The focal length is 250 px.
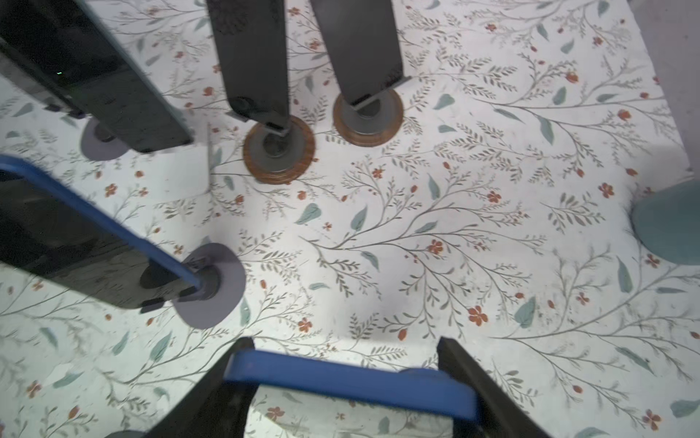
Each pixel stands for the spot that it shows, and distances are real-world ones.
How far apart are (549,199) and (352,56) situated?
10.47 inches

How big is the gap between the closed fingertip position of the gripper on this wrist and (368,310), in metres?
0.17

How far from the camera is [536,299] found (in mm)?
254

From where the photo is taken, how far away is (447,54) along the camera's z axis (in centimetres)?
34.7

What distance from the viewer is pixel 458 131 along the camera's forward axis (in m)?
0.31

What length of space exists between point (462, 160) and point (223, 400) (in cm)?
31.1

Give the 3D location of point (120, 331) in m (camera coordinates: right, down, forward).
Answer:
(-0.248, 0.122, 0.266)

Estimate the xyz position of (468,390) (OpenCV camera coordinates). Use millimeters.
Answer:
(32, 44, 65)

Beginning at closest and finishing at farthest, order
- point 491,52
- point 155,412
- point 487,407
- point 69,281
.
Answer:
point 487,407 < point 69,281 < point 155,412 < point 491,52

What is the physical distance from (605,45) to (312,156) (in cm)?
42.9

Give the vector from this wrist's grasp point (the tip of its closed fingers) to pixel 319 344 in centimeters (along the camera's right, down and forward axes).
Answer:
(-2.7, 7.6, 15.5)

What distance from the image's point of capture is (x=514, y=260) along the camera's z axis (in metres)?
0.27

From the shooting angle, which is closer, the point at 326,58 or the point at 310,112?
the point at 310,112

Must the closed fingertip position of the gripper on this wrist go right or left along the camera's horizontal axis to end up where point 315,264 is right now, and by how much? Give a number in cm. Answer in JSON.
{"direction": "left", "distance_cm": 3.5}

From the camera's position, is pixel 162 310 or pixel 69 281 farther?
pixel 162 310

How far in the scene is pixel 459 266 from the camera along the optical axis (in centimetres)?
26.6

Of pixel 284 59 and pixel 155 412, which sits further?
pixel 155 412

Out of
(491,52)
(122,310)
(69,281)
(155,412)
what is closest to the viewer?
(69,281)

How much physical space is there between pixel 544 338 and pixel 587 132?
24.1cm

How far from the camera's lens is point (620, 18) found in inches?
13.70

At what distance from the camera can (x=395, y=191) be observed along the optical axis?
293 millimetres

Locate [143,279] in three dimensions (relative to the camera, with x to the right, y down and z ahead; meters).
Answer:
(-0.156, 0.048, 0.186)

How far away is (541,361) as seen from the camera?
0.24m

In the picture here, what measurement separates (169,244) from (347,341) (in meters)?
0.23

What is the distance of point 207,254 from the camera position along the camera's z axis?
0.927ft

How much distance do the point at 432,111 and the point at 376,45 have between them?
121mm

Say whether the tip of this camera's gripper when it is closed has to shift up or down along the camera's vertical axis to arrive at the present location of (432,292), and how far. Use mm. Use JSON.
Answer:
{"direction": "down", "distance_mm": 29}
